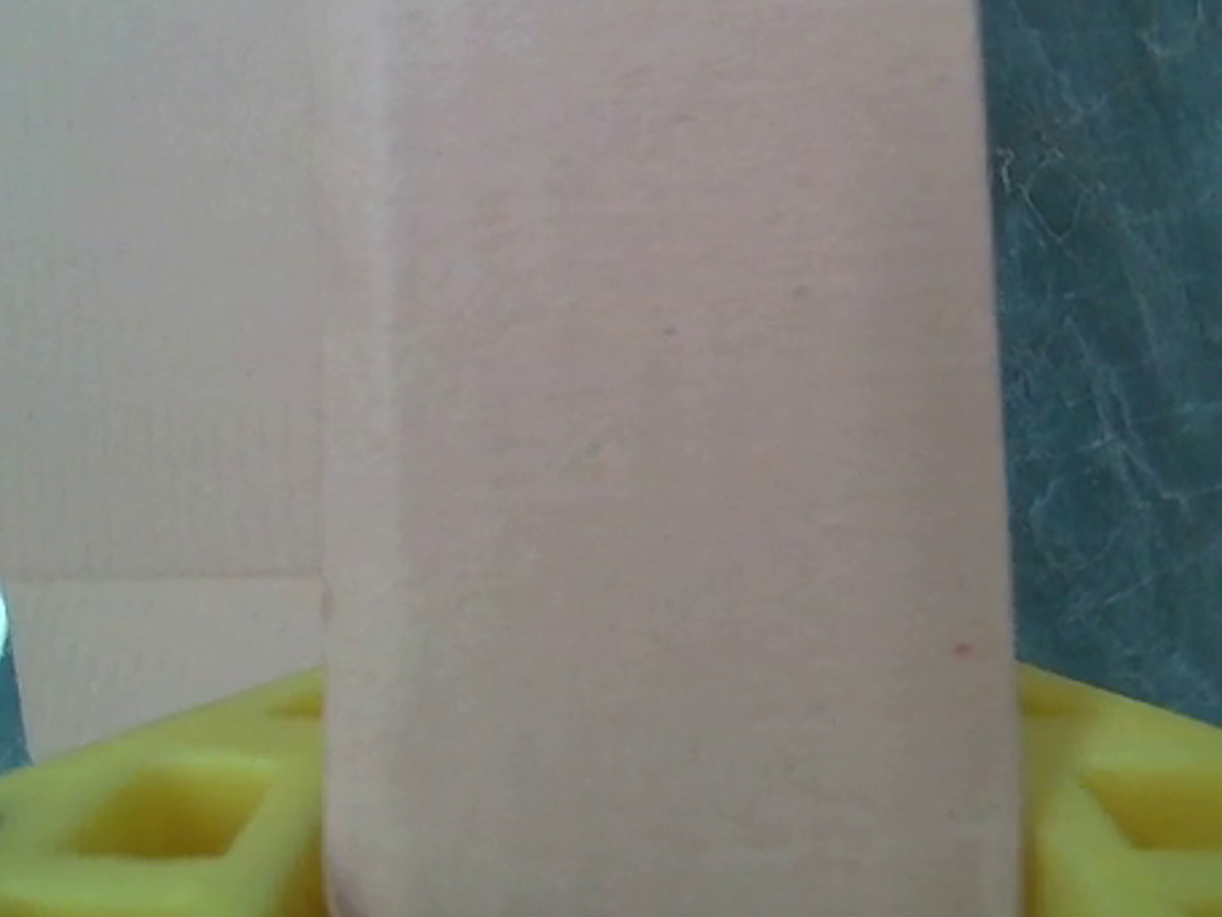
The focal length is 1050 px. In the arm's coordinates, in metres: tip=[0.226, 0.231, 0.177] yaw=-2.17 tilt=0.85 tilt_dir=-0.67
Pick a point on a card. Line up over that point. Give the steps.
Card: pixel (652, 320)
Going straight down, the gripper lands at: (679, 701)
Gap right in the image ≈ -0.005 m
Gap up in the image ≈ 0.020 m
Image right, in the arm's axes = (cos(yaw), sin(yaw)) = (cos(-2.17), sin(-2.17)) = (-0.564, -0.826)
Image up, in the arm's axes = (-sin(yaw), cos(yaw)) = (0.826, -0.564)
Move = gap right × image right + gap up × image up = -0.005 × (-0.564, -0.826) + 0.020 × (0.826, -0.564) = (0.019, -0.007) m
New position = tip + move = (0.226, 0.231) + (0.019, -0.007) = (0.245, 0.224) m
Length of the move = √(0.019² + (-0.007)²) = 0.02025 m
Lined up before the move (within 0.02 m)? 0.02025 ≥ 0.02, so no
